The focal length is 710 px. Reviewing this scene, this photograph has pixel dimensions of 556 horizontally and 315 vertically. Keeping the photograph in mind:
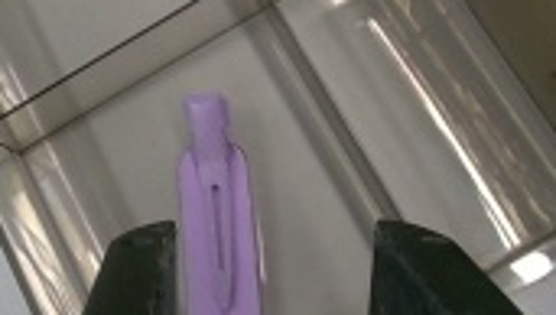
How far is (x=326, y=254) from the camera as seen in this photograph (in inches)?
5.67

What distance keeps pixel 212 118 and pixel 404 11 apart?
0.047 meters

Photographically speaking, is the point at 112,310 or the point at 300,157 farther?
the point at 300,157

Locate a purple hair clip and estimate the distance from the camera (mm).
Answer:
[225,251], 141 mm

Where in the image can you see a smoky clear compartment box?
[24, 245]

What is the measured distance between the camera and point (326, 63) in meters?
0.154

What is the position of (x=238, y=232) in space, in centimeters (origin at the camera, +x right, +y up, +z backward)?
(-0.8, -1.5, -14.2)

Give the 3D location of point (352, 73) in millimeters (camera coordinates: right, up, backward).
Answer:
(15, 17, -153)

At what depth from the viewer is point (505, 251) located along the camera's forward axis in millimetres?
141

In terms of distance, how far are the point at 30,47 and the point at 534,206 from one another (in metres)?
0.114

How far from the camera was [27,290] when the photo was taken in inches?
5.79

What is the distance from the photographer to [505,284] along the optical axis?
0.459 ft

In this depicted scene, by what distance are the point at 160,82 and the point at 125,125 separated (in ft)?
0.040

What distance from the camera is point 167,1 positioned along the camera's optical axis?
16.1cm

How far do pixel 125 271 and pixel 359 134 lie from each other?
7.6 cm

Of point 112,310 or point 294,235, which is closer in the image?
point 112,310

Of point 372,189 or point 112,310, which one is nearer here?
point 112,310

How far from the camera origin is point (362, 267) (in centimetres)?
14.3

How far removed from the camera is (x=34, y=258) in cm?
14.9
